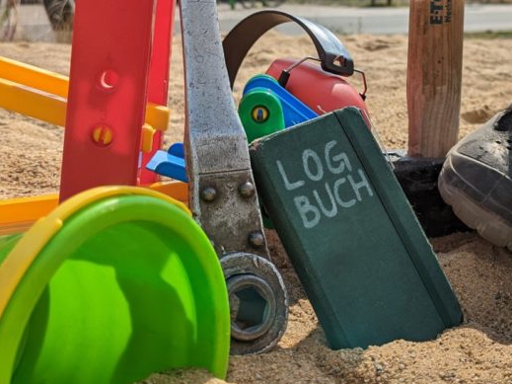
- Please identify which of the blue plastic toy at x=284, y=98 and the chalkboard-style notebook cover is nearest the camera.
- the chalkboard-style notebook cover
- Tell me how far it is between the chalkboard-style notebook cover at x=352, y=234 and the metal wrench at x=216, y=101.
- 0.128 m
- Guess how far the spot at pixel x=215, y=117 is from the lens.
- 0.779 m
- How long would a straight line from the spot at pixel x=367, y=215 to the blue plastic toy at x=284, y=98 be?
- 0.165 m
- What's the distance from my viewpoint to the metal wrench at x=216, y=101?
- 0.783 m
